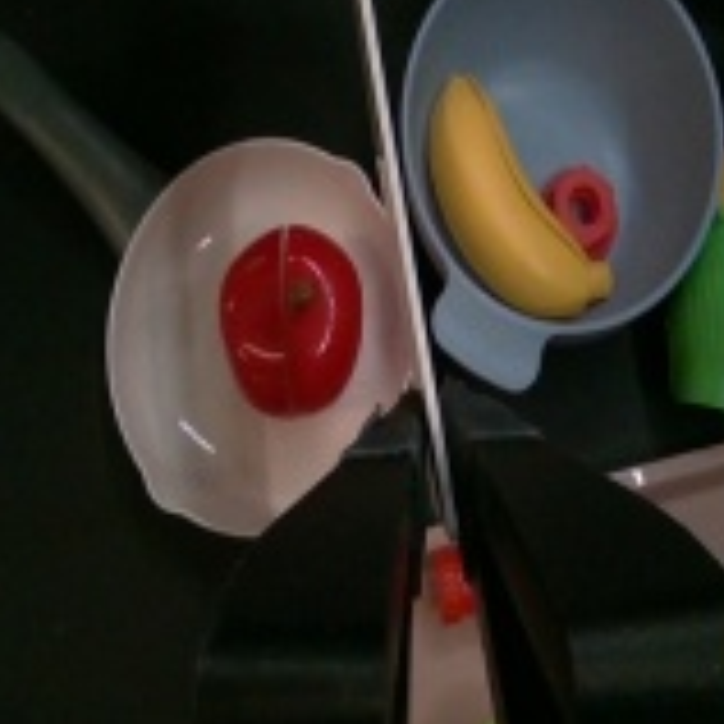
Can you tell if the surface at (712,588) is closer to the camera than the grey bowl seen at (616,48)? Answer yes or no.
yes

